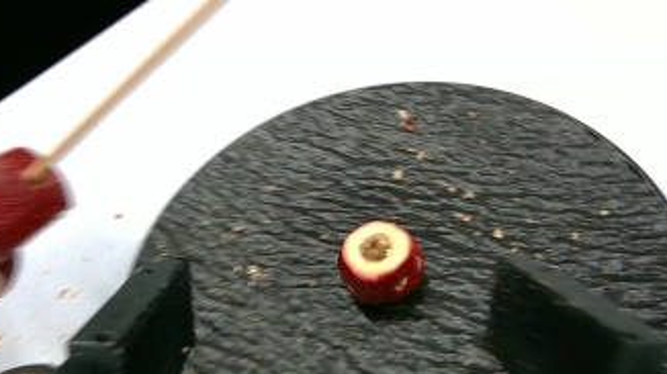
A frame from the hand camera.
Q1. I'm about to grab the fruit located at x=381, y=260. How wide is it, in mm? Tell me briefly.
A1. To fit around the fruit located at x=381, y=260, the fingers should spread 30 mm.

